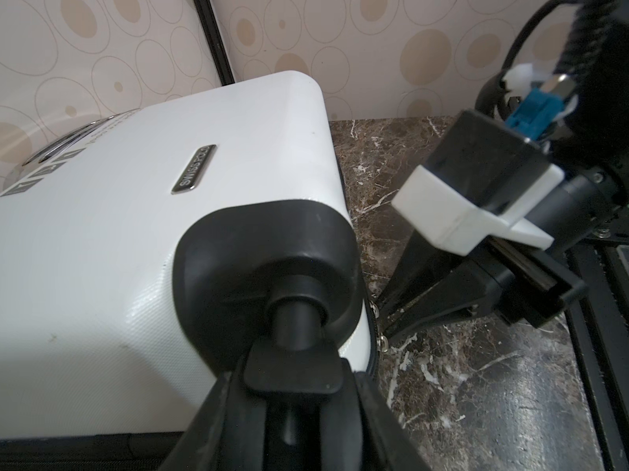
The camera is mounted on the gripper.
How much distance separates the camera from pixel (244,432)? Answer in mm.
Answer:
Around 64mm
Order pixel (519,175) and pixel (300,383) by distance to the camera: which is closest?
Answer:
Pixel (300,383)
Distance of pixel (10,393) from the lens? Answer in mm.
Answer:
Around 101mm
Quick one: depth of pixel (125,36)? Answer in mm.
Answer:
Around 522mm
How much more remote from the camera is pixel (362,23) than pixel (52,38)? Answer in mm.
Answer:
Around 196mm
